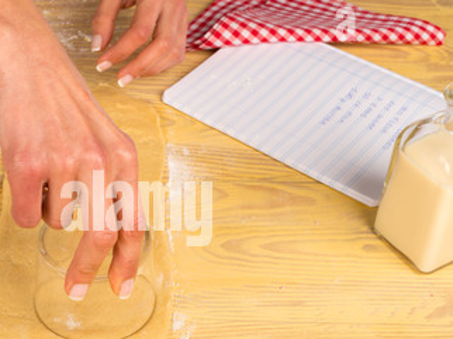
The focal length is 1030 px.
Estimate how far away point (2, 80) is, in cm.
60.4
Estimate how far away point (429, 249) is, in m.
0.654
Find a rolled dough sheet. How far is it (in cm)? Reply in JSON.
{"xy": [18, 263], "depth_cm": 67.1}
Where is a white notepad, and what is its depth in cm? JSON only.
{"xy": [307, 109], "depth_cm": 77.6}
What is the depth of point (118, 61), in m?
0.796
